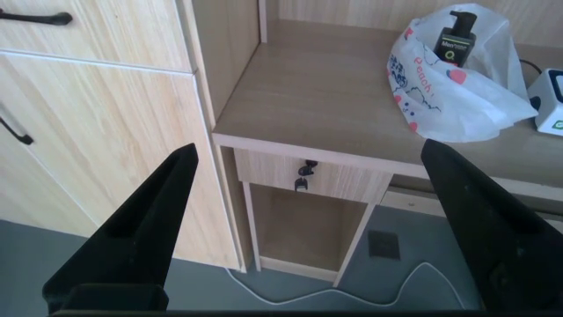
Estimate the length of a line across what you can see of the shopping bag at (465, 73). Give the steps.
Real size ~ 24.1 cm
Opposite edges: (393, 96), (518, 57)
Apparent size = sqrt((518 - 393)**2 + (96 - 57)**2) = 131 px
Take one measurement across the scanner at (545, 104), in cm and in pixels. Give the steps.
Real size ~ 11.2 cm
Opposite edges: (545, 69), (545, 133)
Apparent size = 133 - 69 = 64 px
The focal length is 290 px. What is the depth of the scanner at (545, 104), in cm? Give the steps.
Distance = focal length * real size / apparent size = 290 * 11.2 / 64 = 50.8 cm
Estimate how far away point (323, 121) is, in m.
0.495
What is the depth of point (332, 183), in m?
0.528
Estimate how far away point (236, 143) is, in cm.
47.7
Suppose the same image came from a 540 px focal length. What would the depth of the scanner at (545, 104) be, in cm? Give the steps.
Distance = focal length * real size / apparent size = 540 * 11.2 / 64 = 94.5 cm
